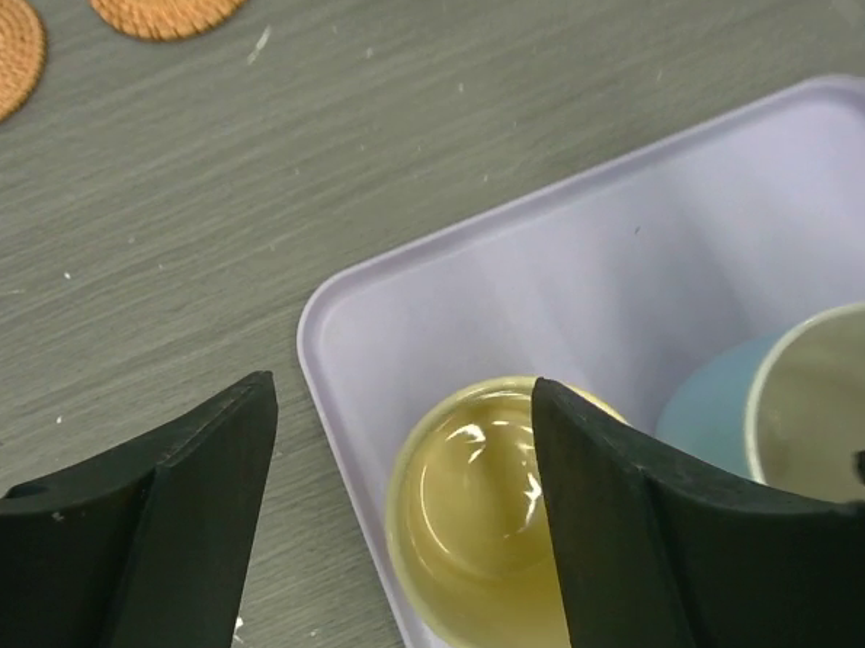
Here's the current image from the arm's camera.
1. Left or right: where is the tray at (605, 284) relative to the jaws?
right
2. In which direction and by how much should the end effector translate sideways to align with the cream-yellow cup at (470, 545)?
2.2 centimetres right
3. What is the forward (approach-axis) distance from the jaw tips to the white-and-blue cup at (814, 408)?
3.2 centimetres
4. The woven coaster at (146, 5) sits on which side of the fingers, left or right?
left
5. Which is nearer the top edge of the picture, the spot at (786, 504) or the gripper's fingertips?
the gripper's fingertips
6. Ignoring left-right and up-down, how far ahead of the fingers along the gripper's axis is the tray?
10.4 centimetres
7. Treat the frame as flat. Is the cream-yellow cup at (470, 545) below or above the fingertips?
below
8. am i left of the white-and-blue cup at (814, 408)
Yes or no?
yes
